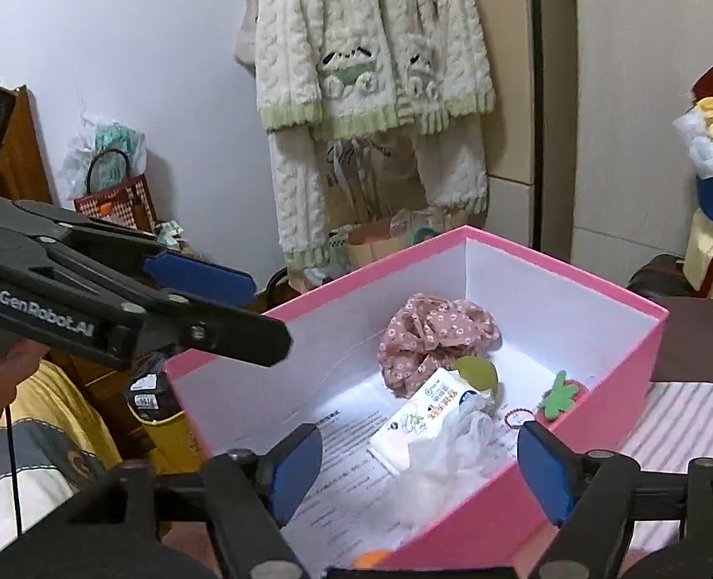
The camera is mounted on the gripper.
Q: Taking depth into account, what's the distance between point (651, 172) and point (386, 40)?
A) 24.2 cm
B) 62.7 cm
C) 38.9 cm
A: B
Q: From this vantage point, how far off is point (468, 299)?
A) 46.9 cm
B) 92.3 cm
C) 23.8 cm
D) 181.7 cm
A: A
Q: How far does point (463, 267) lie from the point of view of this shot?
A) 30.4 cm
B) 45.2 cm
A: B
